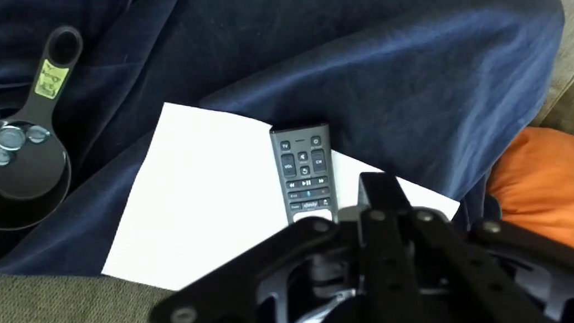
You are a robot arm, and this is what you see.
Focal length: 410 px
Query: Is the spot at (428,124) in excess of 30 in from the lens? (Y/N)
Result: N.
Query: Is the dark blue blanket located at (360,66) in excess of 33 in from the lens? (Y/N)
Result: N.
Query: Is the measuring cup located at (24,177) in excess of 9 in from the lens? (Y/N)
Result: Y.
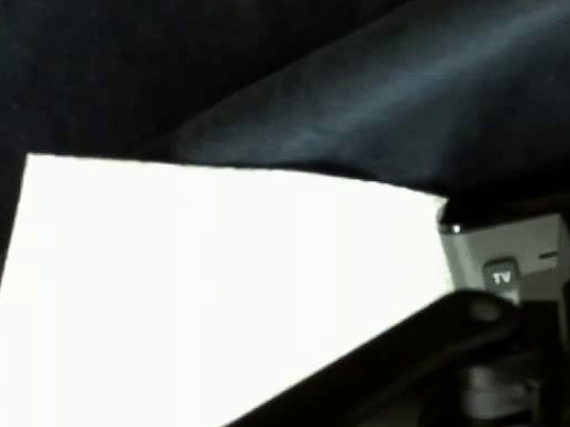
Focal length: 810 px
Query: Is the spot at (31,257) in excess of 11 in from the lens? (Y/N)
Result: N.
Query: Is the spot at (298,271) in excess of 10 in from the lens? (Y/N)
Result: N.
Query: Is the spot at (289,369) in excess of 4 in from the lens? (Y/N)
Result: Y.
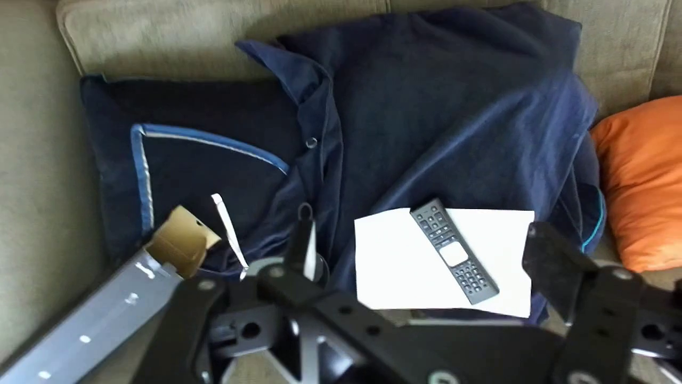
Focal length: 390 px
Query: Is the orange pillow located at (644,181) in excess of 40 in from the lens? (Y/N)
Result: N.
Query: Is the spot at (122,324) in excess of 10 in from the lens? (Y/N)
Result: Y.
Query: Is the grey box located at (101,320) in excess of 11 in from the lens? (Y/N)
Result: Y.
